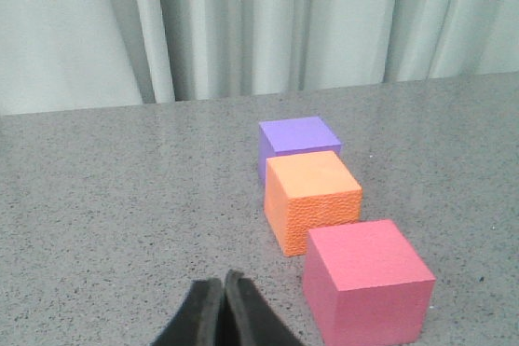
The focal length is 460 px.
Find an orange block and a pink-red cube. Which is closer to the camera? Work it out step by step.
Orange block: at (312, 191), depth: about 34.6 cm
Pink-red cube: at (368, 284), depth: about 26.6 cm
Comparison: 26.6 < 34.6
Closer: pink-red cube
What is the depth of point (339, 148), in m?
0.410
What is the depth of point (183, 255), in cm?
38.2
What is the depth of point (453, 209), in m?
0.420
